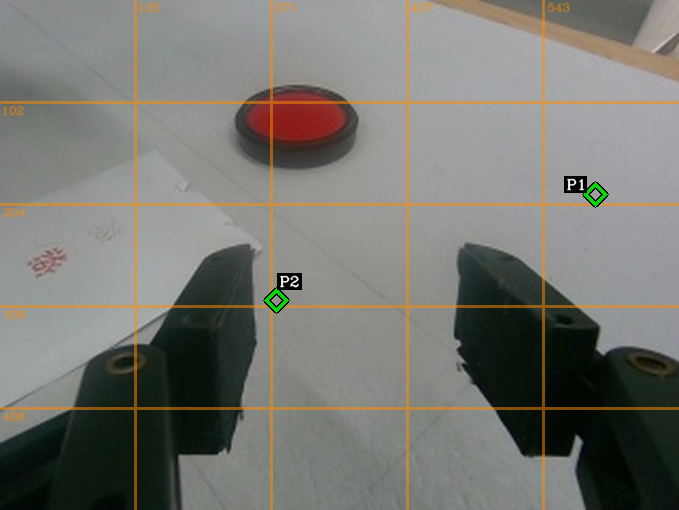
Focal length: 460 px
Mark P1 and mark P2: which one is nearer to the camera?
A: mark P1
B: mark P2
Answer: B: mark P2
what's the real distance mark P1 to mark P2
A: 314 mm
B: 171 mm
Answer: B: 171 mm
